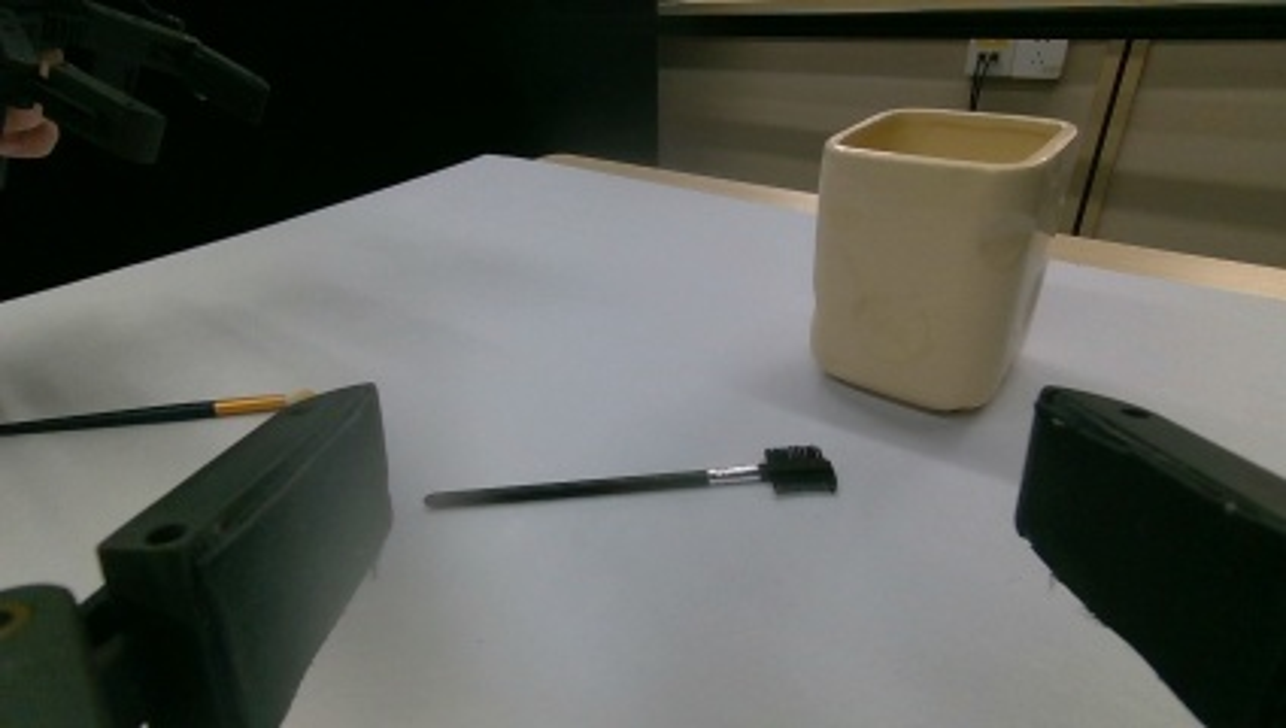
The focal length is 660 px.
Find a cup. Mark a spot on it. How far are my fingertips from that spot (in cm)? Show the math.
Where the fingertips would meet: at (693, 412), depth ≈ 11.2 cm
Cup: at (938, 256), depth ≈ 24.5 cm
Ahead = object depth − fingertip depth = 24.5 − 11.2 = 13.3 cm
Right of the fingertips ≈ 10.2 cm
Down from the fingertips ≈ -4.8 cm
Distance = √(ahead² + right² + down²) = √(13.3² + 10.2² + (-4.8)²) = 17.4 cm
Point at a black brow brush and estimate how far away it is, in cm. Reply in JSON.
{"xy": [629, 483], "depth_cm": 26.2}
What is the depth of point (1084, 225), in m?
1.330
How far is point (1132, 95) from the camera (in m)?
1.188
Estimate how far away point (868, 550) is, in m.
0.227
